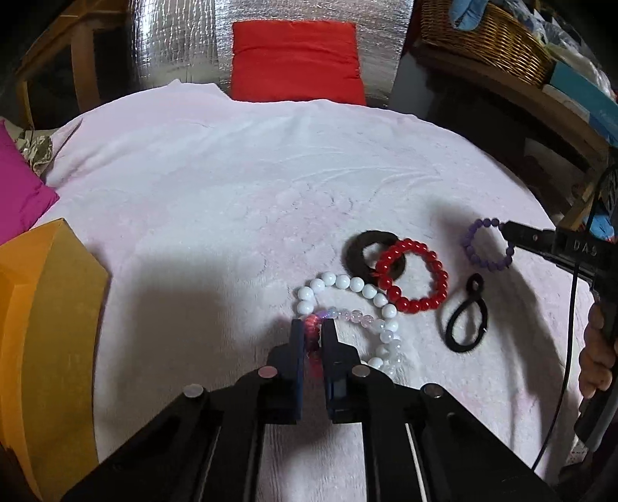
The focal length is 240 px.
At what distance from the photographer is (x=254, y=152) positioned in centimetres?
25.6

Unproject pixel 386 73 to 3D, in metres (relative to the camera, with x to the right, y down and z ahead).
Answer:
(0.302, -0.743, 0.659)

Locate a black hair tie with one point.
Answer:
(466, 318)

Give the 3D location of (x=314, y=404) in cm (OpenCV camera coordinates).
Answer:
(0.4, 7.2, 10.9)

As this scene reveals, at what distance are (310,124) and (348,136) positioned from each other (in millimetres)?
70

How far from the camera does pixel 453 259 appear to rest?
17.7cm

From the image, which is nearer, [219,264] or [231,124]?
[219,264]

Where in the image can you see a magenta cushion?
[19,189]

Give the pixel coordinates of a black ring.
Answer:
[357,247]

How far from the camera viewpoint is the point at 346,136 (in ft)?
1.027

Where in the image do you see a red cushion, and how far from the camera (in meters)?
(295,62), 0.494 meters

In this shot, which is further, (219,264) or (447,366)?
(219,264)

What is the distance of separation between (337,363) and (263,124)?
36.2cm

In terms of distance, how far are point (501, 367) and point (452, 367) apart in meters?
0.051

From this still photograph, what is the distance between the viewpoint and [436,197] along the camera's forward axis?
0.767 ft

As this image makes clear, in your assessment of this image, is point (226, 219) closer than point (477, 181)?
Yes

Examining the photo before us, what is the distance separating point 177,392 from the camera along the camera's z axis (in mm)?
105

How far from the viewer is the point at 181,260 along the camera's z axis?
15.8cm

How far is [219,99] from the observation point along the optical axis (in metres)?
0.369

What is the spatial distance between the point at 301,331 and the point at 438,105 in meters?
1.151

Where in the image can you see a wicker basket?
(482, 34)

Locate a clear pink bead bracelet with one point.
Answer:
(355, 318)

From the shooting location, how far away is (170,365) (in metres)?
0.114
